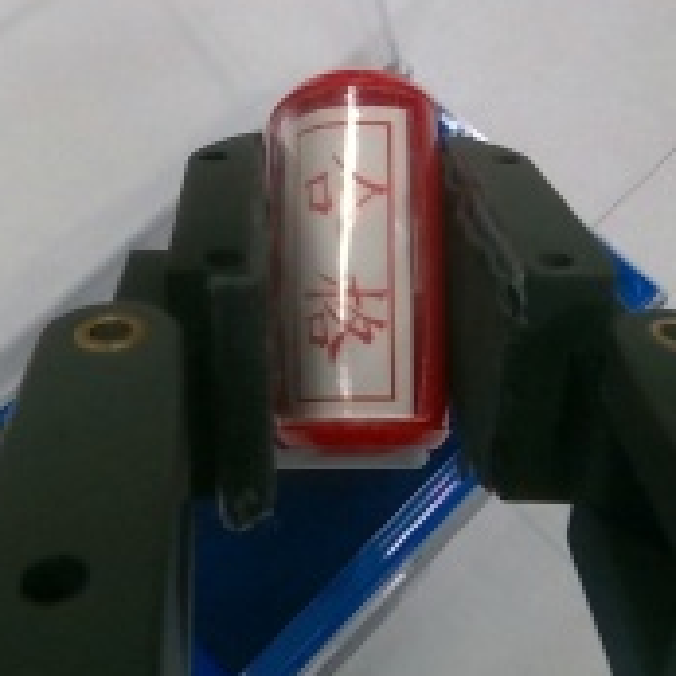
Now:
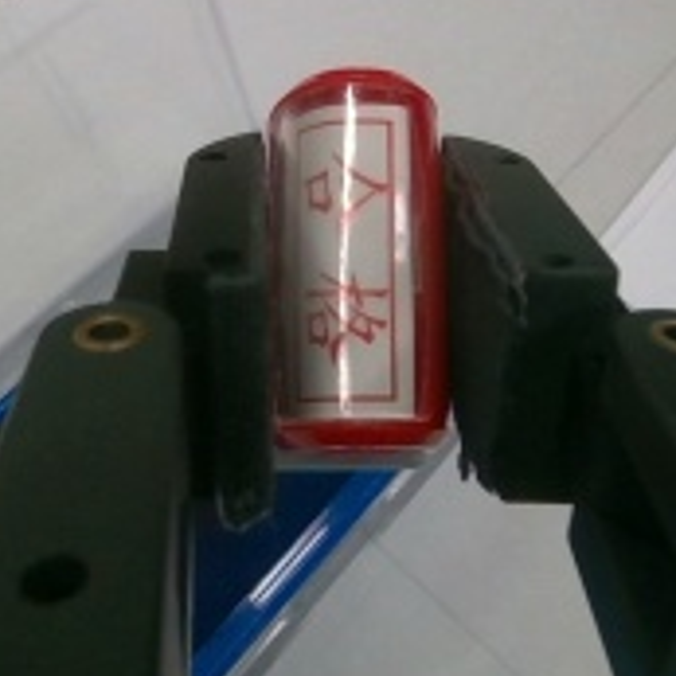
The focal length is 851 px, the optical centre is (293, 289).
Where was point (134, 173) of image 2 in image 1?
[248, 74]
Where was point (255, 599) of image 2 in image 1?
[375, 552]
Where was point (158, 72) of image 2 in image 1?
out of view
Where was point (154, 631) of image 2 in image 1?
on the gripper
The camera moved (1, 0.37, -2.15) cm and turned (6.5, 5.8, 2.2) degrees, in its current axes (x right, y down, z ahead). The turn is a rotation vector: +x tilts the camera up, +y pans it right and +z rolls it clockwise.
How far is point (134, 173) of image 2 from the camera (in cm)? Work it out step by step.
Match in image 1: (248, 74)
Lens distortion: small
With the camera's turn undone = (248, 74) rotated by (-6.5, -5.8, -2.2) degrees = (156, 176)
Shift in x = 156 - 134 = 22 px
Pixels from centre = 156 - 293 = -137 px
Depth = (focal length · move right - pixels from centre · move ahead) / shift = (851 · 1 - (-137) · (-2.15)) / 22 = (851 - 294.55) / 22 = 556.45 / 22 = 25.3 cm
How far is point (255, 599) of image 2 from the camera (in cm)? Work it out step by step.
Match in image 1: (375, 552)
Lens distortion: small
With the camera's turn undone = (375, 552) rotated by (-6.5, -5.8, -2.2) degrees = (302, 659)
Shift in y = 659 - 599 = 60 px
Pixels from centre = 659 - 289 = 370 px
Depth = (focal length · move down - pixels from centre · move ahead) / shift = (851 · 0.37 - 370 · (-2.15)) / 60 = (314.87 - (-795.5)) / 60 = 1110.37 / 60 = 18.5 cm
